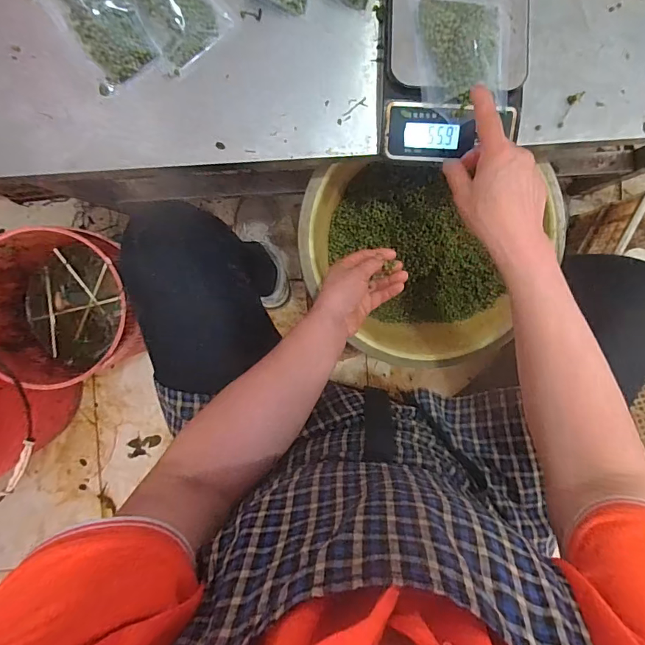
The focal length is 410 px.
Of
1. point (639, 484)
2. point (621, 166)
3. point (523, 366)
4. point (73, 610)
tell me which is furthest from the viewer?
point (621, 166)

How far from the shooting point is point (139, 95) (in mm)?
482

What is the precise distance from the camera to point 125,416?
102.0 cm

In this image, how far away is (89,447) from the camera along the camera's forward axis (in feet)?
3.30

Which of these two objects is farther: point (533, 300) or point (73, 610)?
point (533, 300)

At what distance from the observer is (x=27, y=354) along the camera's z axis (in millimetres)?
783

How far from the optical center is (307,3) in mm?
466

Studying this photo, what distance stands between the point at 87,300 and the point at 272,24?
0.62m

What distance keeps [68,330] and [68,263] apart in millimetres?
128

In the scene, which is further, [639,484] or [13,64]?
[13,64]

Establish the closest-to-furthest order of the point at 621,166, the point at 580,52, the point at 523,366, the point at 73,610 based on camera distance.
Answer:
1. the point at 73,610
2. the point at 523,366
3. the point at 580,52
4. the point at 621,166

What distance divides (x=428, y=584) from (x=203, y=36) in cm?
55.8

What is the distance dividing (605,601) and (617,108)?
49.9cm

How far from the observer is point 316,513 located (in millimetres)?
304

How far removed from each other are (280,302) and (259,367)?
1.555 ft

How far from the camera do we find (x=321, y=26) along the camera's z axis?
1.538 ft

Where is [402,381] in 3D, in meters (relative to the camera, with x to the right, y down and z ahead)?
(0.187, 0.132, 0.952)

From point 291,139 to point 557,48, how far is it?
0.33m

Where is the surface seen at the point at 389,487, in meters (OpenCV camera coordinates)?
(0.049, 0.116, 0.298)

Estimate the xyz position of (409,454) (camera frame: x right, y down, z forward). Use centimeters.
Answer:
(9.0, 13.3, 42.4)

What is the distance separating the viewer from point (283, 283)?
0.88 m

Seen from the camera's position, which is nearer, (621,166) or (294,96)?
(294,96)

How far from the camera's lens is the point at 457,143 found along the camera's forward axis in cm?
44.5
